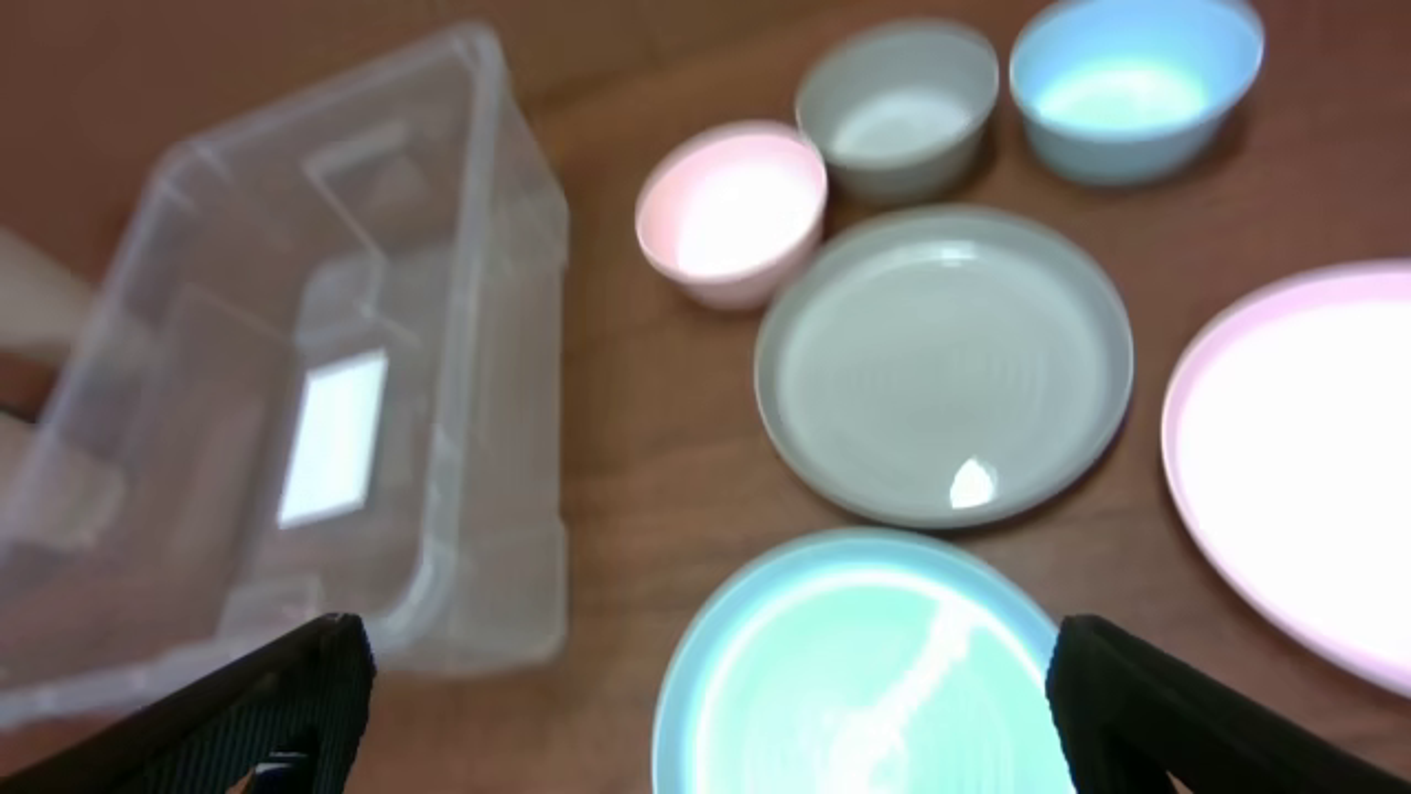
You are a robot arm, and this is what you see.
Quick one: is the plate seen at (942,353) under 8 centimeters wide? No
What's the 3D distance the container seen at (320,422) to the plate seen at (942,353)? 42.8 centimeters
Depth-wise, which is further back, the plate seen at (942,353) or the container seen at (320,422)? The container
